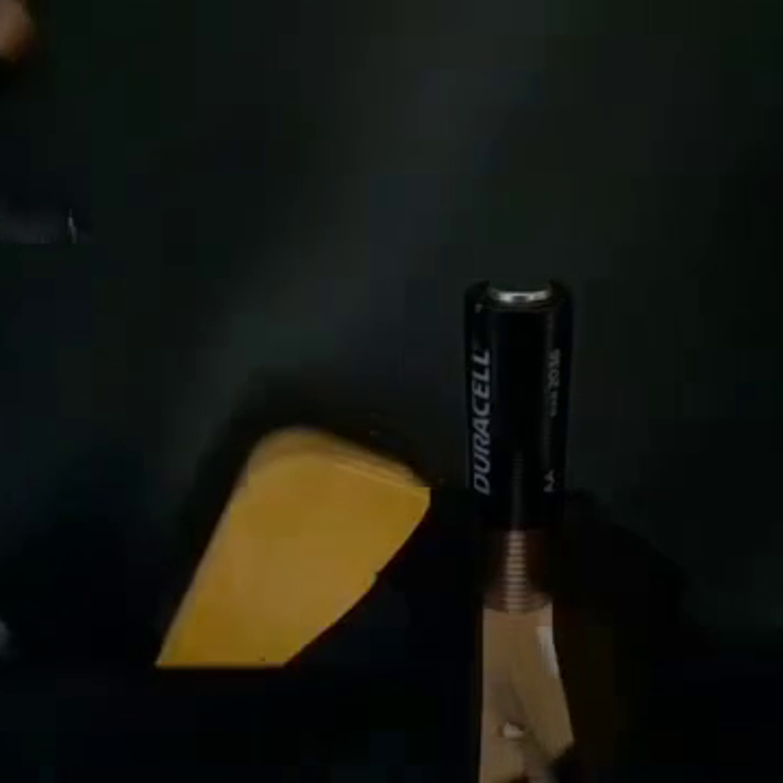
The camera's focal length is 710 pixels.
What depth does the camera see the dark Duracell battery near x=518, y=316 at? About 0.088 m.
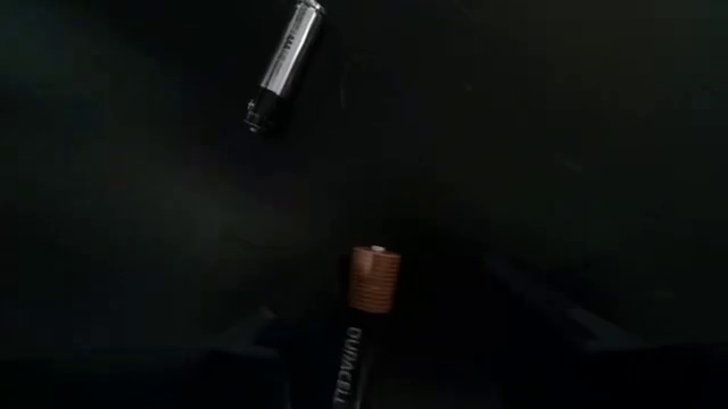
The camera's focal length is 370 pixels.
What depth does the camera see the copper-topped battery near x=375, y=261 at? About 0.096 m.
